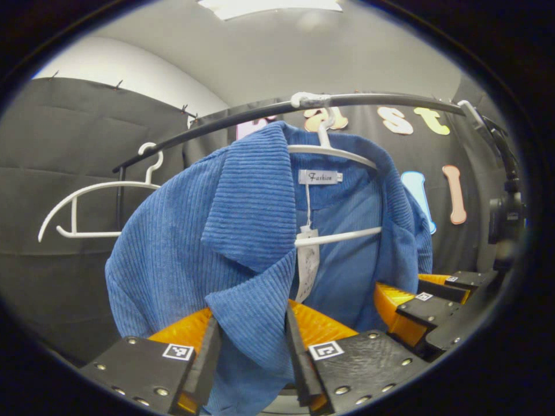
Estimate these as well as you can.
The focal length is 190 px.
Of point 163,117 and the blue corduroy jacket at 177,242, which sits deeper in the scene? Point 163,117
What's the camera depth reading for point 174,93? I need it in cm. 119.6 cm
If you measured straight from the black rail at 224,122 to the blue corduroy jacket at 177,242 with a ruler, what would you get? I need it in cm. 20.2 cm
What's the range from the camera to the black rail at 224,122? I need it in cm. 22.4 cm
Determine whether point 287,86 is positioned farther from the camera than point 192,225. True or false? True
